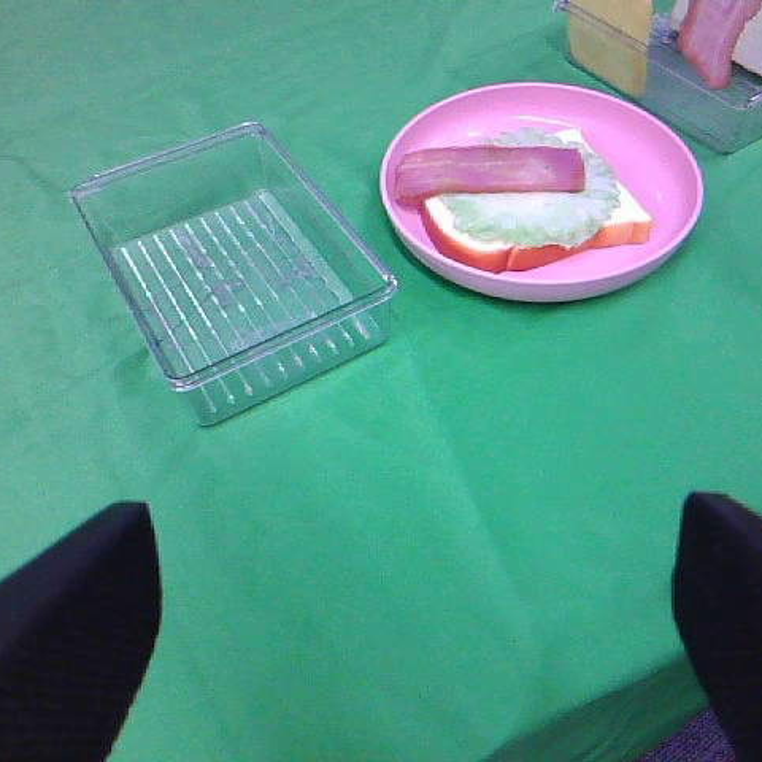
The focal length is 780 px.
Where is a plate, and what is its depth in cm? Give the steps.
Pixel: (656, 165)
Edges: (381, 192), (702, 192)
Size in the image = 702 - 381 = 321 px
Actual size ≈ 20.7 cm
Depth = focal length × actual size / size in the image = 780 × 20.7 / 321 = 50.3 cm
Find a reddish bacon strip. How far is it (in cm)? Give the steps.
Pixel: (429, 173)
Edges: (396, 176), (583, 165)
Size in the image = √((583 - 396)² + (176 - 165)²) = 187 px
Actual size ≈ 12.5 cm
Depth = focal length × actual size / size in the image = 780 × 12.5 / 187 = 52.1 cm
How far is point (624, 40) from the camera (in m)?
0.599
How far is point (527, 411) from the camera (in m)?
0.434
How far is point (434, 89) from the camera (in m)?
0.644
